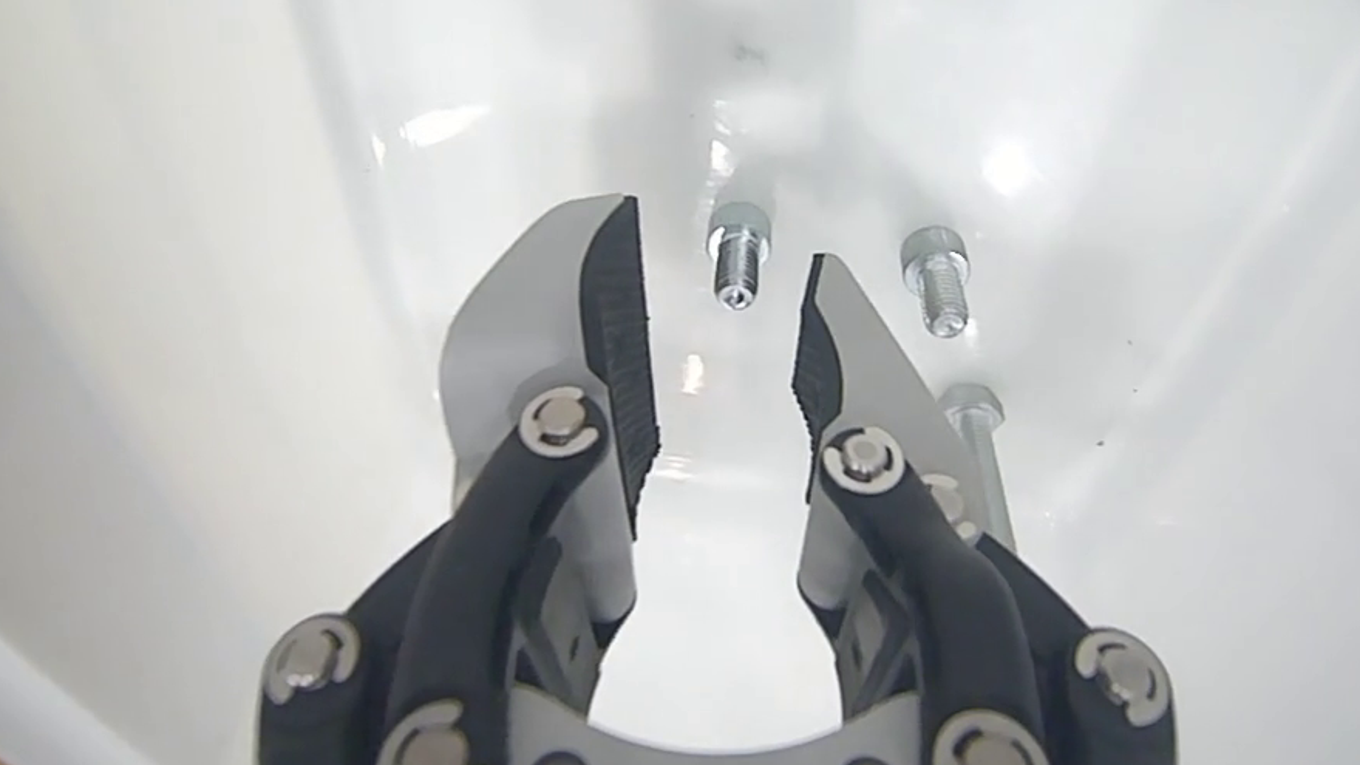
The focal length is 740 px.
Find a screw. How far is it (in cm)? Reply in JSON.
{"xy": [932, 251], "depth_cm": 14.4}
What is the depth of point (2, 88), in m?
0.14
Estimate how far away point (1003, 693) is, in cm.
6.6
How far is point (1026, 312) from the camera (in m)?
0.16
